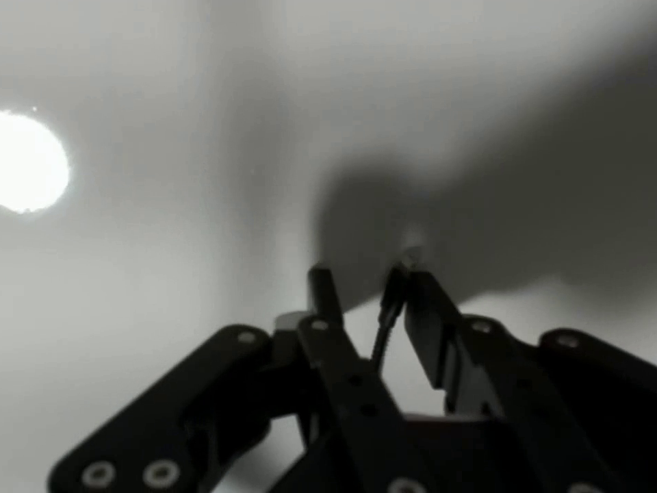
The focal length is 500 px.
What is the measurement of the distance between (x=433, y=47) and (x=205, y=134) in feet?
0.224

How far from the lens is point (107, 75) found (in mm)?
136

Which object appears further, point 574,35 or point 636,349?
point 636,349

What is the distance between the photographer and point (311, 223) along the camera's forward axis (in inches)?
6.25

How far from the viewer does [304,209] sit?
0.514ft

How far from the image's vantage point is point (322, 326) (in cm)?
12.6

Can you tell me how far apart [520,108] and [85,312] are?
152 mm

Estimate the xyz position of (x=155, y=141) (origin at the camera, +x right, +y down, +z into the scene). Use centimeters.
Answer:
(-5.1, -3.1, 14.4)

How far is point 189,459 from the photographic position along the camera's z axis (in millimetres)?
83

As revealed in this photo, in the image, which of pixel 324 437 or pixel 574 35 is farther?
pixel 574 35

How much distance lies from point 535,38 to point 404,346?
10.4cm

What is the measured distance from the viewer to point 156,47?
0.134 meters

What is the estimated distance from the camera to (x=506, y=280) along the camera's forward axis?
173 millimetres

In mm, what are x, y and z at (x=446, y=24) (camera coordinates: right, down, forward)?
(32, -60, 139)

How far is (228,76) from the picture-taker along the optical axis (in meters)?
0.139

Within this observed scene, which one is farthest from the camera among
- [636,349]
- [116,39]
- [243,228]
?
[636,349]

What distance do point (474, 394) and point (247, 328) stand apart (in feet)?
0.177

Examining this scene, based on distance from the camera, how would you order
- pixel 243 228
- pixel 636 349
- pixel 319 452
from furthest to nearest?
1. pixel 636 349
2. pixel 243 228
3. pixel 319 452

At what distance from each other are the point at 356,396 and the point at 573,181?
0.108 meters

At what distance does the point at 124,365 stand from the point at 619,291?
173 mm

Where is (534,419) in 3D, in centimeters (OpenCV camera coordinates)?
(3.5, 3.0, 9.0)

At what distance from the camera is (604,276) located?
0.575ft

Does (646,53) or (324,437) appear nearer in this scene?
(324,437)
